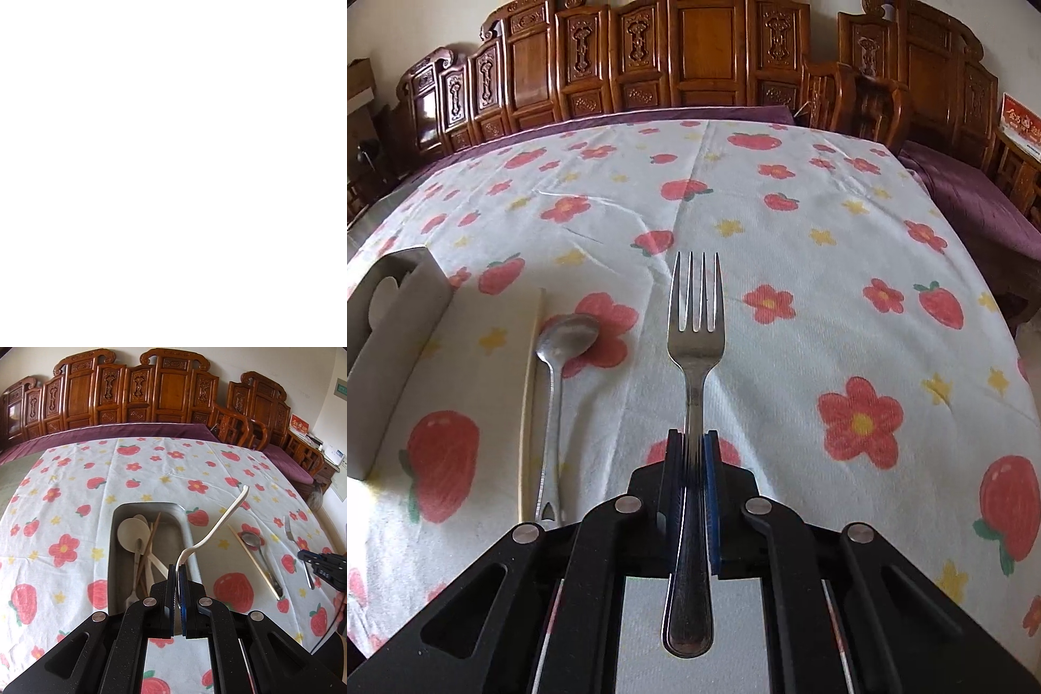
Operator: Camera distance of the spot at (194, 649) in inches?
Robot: about 7.2 inches
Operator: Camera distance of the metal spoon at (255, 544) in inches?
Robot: about 12.1 inches
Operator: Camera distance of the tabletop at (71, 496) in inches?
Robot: about 13.5 inches
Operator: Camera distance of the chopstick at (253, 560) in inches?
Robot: about 11.5 inches
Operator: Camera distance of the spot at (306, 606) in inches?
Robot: about 9.0 inches
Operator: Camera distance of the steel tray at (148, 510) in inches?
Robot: about 11.5 inches
